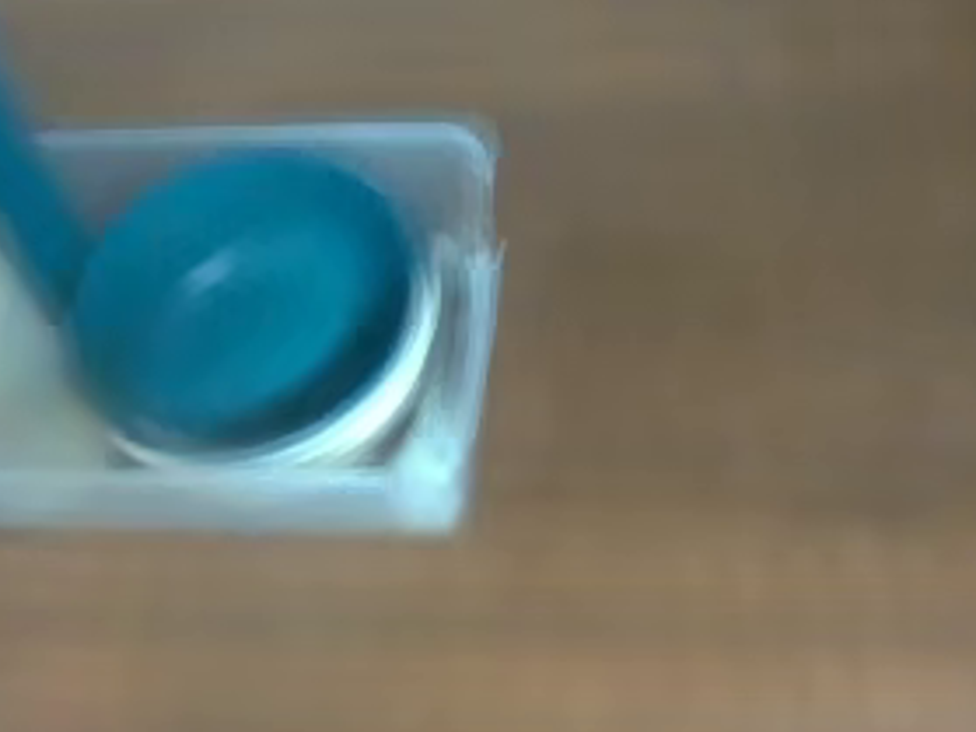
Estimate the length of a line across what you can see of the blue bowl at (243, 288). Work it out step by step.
Real size ≈ 16.2 cm
Edges: (78, 354), (410, 244)
Size in pixels = √((410 - 78)² + (354 - 244)²) = 350 px
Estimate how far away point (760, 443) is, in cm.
55.7
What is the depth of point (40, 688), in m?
0.525
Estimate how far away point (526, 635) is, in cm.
51.8
